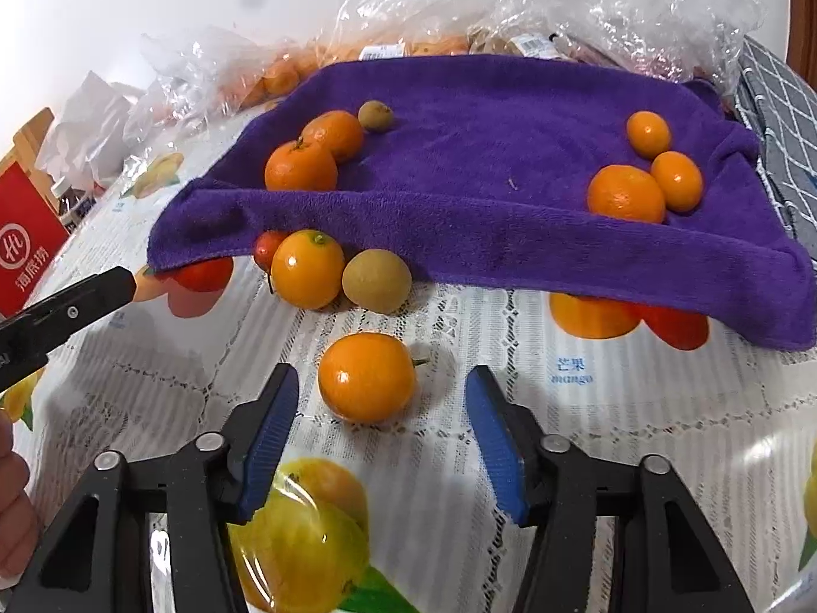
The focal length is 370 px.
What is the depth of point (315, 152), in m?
0.187
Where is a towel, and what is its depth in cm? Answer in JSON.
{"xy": [487, 163], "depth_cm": 20.3}
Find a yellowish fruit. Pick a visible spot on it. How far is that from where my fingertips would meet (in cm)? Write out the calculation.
Where the fingertips would meet: pixel (383, 379), depth: about 12.9 cm
Yellowish fruit: pixel (375, 280), depth: about 14.2 cm
Forward = object depth - fingertip depth = 14.2 - 12.9 = 1.3 cm
Right of the fingertips: about -0.3 cm
Down from the fingertips: about -3.6 cm
Distance = sqrt(forward^2 + right^2 + down^2) = sqrt(1.3^2 + (-0.3)^2 + (-3.6)^2) = 3.8 cm
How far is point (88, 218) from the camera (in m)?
0.300
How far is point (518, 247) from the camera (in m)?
0.135
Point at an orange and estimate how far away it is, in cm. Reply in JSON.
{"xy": [625, 192], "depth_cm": 13.3}
